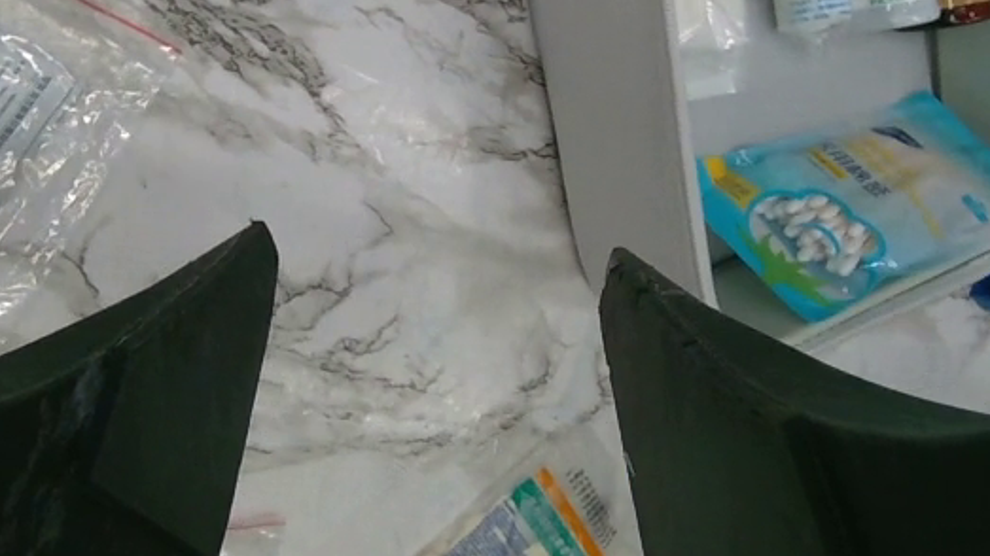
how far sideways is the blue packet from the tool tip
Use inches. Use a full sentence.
With respect to the gripper tips, the lateral displacement of the blue packet is 7.0 inches to the right.
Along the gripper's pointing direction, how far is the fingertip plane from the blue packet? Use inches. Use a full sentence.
Depth-wise, along the approach, the blue packet lies in front of the fingers by 4.4 inches.
